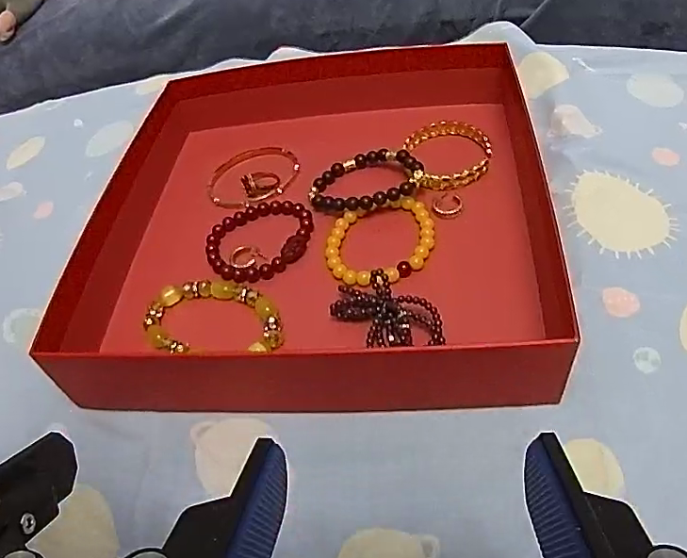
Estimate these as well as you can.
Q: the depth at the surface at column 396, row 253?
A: I'd say 31.1 centimetres.
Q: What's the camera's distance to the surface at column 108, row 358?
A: 23.5 centimetres, roughly.
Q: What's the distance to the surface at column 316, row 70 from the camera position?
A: That's 38.5 centimetres.
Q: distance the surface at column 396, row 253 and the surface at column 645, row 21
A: ~72.8 centimetres
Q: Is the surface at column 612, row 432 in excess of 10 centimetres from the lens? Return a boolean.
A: true
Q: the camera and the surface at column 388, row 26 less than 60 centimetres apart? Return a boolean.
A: false
